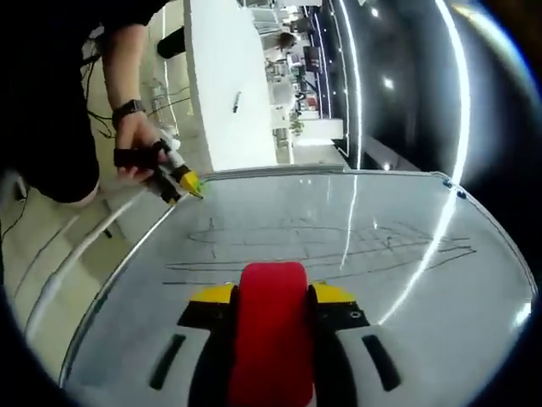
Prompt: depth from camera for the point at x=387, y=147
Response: 2760 millimetres

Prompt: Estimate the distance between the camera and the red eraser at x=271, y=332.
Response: 75 millimetres

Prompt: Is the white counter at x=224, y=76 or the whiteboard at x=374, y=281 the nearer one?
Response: The whiteboard

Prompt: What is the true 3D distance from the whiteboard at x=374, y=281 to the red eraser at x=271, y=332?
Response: 101 millimetres

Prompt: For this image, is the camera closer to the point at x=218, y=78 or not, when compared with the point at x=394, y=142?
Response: Yep

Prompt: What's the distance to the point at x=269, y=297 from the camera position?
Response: 97 millimetres

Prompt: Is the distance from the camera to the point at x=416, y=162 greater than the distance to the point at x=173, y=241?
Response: Yep

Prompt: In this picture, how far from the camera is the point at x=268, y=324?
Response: 79 millimetres

